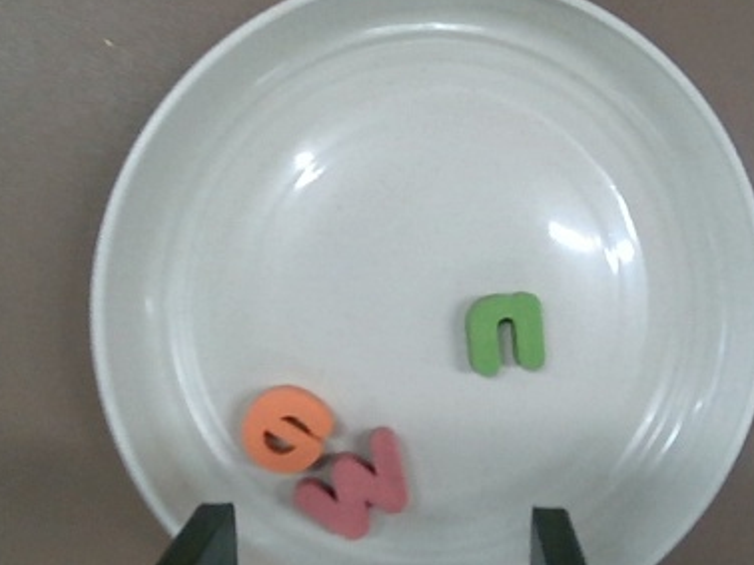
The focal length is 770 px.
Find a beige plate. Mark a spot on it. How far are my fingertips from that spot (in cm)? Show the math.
Where the fingertips would meet: pixel (387, 546), depth ≈ 16.4 cm
Beige plate: pixel (633, 142), depth ≈ 24.1 cm
Ahead = object depth − fingertip depth = 24.1 − 16.4 = 7.7 cm
Right of the fingertips ≈ 7.2 cm
Down from the fingertips ≈ -9.8 cm
Distance = √(ahead² + right² + down²) = √(7.7² + 7.2² + (-9.8)²) = 14.4 cm
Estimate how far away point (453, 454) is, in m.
0.24
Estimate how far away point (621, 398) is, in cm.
24.9
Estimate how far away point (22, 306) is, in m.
0.23
